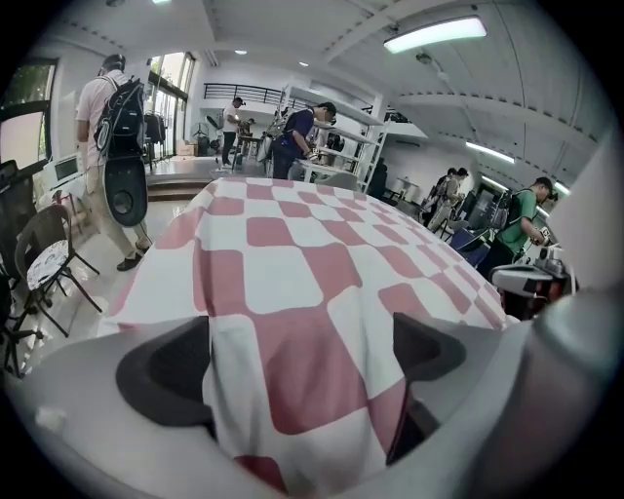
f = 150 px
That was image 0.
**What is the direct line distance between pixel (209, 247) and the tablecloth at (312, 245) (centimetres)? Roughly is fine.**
13 cm

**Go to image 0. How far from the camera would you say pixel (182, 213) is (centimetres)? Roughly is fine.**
20 cm

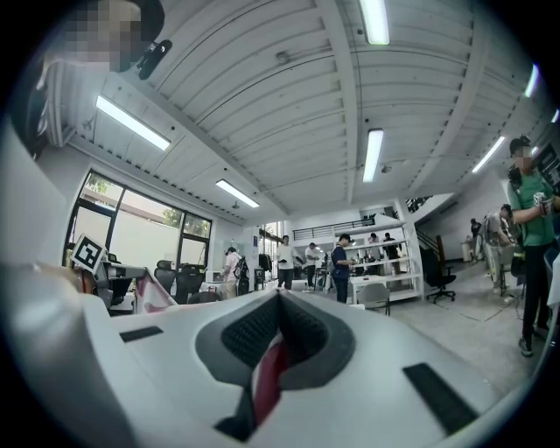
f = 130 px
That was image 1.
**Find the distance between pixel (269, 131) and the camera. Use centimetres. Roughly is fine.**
165 cm

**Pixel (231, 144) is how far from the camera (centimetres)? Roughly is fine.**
182 cm

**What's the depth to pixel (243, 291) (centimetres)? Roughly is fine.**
247 cm

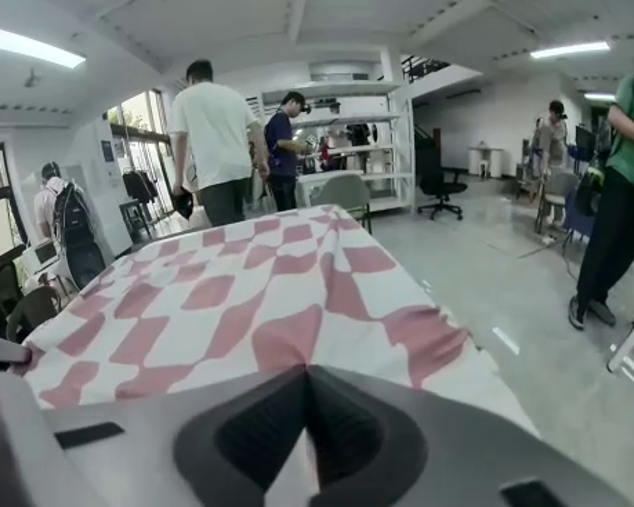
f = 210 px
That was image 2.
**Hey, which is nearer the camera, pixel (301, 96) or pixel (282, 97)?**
Pixel (301, 96)

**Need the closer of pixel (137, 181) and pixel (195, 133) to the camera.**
Pixel (195, 133)

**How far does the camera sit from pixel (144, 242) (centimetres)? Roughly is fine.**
331 cm

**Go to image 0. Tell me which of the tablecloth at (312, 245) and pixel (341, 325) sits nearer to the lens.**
Pixel (341, 325)

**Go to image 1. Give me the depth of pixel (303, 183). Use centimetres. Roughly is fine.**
293 cm

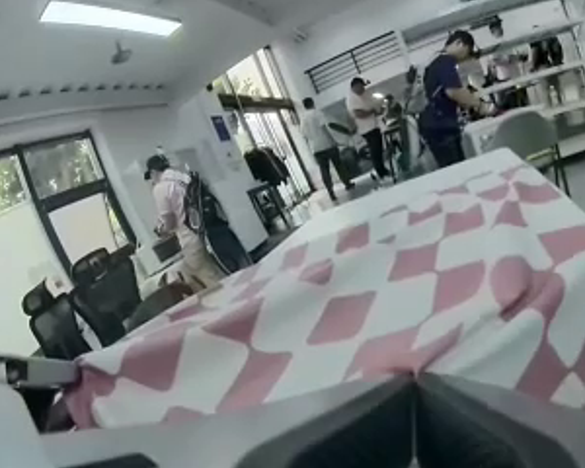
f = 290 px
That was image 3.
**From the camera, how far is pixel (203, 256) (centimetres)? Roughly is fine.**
245 cm

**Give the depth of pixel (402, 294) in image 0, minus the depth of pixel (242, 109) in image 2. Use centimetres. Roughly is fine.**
-108 cm

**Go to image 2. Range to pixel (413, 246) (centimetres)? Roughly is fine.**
203 cm

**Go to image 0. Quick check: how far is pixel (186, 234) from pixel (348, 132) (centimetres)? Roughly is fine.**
295 cm

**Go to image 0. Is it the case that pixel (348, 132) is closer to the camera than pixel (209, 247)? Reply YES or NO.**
NO

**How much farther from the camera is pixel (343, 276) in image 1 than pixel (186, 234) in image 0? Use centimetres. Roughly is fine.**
198 cm

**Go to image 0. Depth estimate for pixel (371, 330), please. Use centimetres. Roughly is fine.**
12 cm

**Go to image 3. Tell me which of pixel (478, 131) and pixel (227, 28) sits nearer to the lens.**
Pixel (478, 131)

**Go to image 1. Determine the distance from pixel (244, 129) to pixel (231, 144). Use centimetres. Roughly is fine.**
36 cm

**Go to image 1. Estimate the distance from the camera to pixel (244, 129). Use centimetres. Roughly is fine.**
159 cm

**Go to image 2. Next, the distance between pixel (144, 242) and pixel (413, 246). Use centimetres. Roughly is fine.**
449 cm

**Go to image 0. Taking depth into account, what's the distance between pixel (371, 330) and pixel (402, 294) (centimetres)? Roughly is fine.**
7 cm

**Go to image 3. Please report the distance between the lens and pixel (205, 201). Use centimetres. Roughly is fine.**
252 cm

